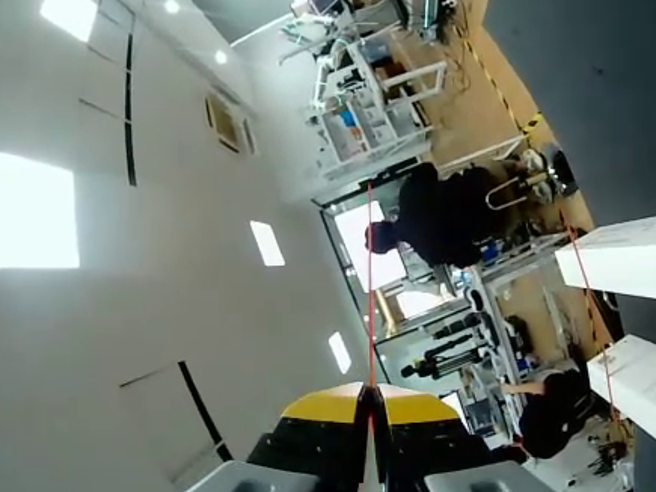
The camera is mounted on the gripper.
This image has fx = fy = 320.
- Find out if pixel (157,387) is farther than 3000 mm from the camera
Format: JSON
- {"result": false}
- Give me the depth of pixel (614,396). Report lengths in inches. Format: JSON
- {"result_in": 11.7}
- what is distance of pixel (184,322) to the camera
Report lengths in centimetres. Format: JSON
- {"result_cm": 205.3}
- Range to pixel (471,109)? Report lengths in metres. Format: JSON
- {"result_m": 2.501}
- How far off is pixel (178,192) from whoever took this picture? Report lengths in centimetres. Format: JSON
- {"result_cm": 252.8}
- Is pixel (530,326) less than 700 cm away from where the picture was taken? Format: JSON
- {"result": true}
